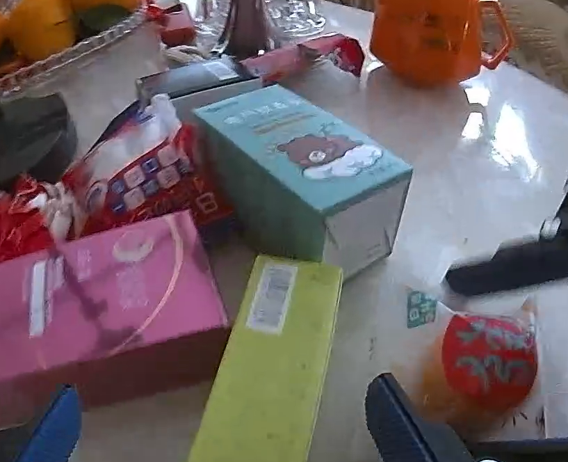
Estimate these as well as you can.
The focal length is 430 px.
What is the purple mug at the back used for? The mug at the back is orange, not purple, and the photo doesn't show what it's used for.
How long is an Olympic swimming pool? 50 meters
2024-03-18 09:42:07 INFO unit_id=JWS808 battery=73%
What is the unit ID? The unit ID is JWS808.
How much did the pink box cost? I can't tell the price of the pink box from the photo.
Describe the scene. Several colorful boxes and shiny wrapped packages are crowded together on a pale, glossy tabletop. A mug stands near the back, and dark, blurry parts of what looks like a gripper show at the edges.
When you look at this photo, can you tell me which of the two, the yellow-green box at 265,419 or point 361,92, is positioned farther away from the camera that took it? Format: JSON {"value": "point 361,92"}
